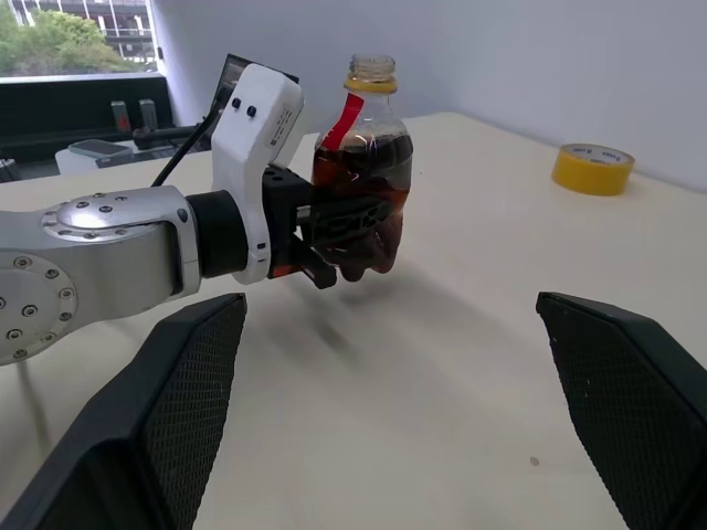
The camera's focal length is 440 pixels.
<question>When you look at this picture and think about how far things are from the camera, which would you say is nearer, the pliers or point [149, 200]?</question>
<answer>Pliers not found</answer>
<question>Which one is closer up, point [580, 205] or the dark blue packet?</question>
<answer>No dark blue packet in view</answer>
